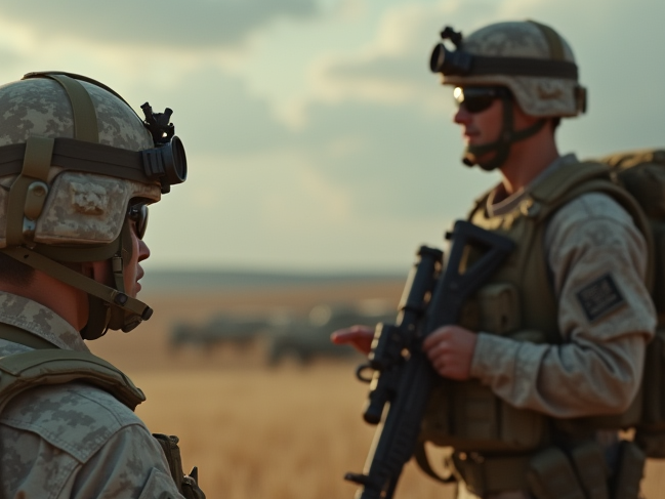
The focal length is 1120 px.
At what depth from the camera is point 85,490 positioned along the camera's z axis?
1.71 m

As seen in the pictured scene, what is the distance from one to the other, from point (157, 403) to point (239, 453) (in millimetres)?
5893

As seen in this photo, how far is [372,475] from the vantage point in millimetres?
3493

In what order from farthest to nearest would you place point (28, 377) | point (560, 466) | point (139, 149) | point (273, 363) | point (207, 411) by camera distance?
1. point (273, 363)
2. point (207, 411)
3. point (560, 466)
4. point (139, 149)
5. point (28, 377)

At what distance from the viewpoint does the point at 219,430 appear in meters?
11.0

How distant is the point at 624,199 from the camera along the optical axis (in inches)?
138

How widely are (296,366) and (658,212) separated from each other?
2932 cm

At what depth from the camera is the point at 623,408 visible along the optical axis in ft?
11.1

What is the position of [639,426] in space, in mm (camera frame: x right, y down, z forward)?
(985, 572, 3680)

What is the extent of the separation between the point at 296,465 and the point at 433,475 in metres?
5.28

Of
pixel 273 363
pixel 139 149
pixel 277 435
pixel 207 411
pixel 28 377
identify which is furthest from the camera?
pixel 273 363

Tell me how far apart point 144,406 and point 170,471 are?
12685 mm

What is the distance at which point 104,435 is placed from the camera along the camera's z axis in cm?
174

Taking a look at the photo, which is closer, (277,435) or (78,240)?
(78,240)

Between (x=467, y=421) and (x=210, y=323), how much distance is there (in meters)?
39.6

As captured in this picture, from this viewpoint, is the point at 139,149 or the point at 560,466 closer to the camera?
the point at 139,149

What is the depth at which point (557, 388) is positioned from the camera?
3298mm

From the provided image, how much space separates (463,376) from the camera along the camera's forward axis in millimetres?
3393

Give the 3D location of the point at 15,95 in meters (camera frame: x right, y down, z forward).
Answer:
(-0.60, -0.29, 2.09)

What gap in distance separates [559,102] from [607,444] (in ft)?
3.57

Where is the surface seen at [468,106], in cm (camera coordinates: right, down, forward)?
(44, -47, 372)

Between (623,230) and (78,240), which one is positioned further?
(623,230)

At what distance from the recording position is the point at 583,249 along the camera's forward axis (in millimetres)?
3335
